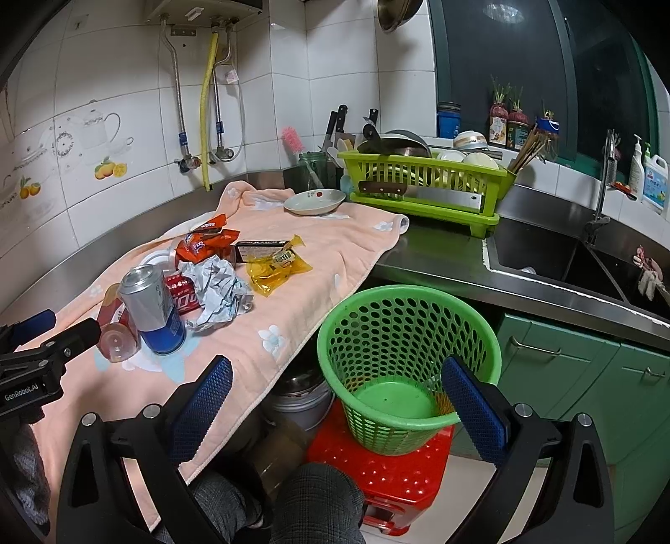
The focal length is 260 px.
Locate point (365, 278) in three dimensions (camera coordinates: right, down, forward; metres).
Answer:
(0.062, -0.010, 0.497)

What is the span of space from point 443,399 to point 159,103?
1.035 m

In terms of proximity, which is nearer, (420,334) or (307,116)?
(420,334)

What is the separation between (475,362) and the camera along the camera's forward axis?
361mm

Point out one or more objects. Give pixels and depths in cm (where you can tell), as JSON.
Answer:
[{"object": "red stool", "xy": [385, 473], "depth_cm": 38.6}, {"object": "sink", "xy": [565, 260]}, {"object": "can", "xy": [153, 310], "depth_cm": 25.0}, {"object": "green basket", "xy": [406, 335], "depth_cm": 49.2}]

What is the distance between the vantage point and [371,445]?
391 millimetres

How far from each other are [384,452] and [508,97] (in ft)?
3.574

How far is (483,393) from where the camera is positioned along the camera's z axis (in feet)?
0.241

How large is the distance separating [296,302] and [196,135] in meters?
0.654

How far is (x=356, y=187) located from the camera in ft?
2.136

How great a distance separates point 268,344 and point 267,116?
0.760m

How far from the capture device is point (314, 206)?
28.83 inches

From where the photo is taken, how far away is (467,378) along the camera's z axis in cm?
8.5

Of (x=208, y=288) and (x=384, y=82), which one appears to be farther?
(x=384, y=82)

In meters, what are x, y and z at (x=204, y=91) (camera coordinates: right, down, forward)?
(-0.374, -0.556, 0.518)

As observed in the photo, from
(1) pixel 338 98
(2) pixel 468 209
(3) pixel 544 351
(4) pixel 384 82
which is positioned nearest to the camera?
(3) pixel 544 351

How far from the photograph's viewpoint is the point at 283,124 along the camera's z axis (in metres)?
0.742

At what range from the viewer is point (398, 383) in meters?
0.548
